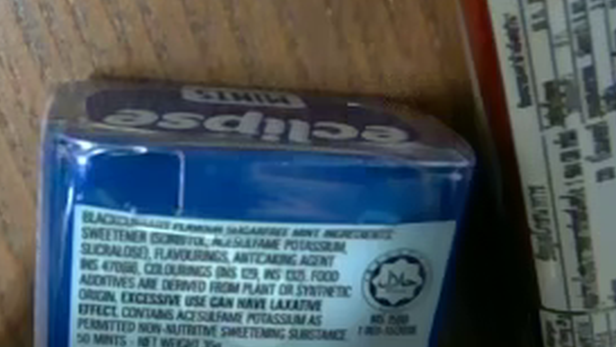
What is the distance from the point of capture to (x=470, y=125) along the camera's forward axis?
9.0 centimetres

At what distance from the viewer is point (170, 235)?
6.4cm

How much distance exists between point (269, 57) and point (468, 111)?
0.024m

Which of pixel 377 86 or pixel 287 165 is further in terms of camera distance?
pixel 377 86

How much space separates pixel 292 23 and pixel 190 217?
0.094 ft

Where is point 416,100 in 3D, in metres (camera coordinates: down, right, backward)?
(-0.008, 0.012, -0.088)

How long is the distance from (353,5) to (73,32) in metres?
0.031

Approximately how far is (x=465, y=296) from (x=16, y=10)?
0.212 ft

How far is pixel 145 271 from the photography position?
0.065 m

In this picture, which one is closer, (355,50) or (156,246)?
(156,246)

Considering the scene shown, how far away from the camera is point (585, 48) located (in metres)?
0.069

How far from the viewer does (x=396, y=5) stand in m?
0.084

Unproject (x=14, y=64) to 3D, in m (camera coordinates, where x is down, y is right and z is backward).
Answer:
(-0.012, -0.032, -0.076)

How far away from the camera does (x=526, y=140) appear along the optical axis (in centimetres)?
7.3

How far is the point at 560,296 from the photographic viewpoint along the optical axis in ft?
0.261

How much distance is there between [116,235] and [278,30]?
0.031 meters

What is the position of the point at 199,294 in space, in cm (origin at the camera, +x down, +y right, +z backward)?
(1.1, -1.0, -6.6)

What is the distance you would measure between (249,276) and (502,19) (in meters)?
0.032

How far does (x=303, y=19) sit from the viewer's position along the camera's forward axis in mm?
82

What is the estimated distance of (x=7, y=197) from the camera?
8.1 cm

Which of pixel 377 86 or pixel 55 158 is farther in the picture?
pixel 377 86
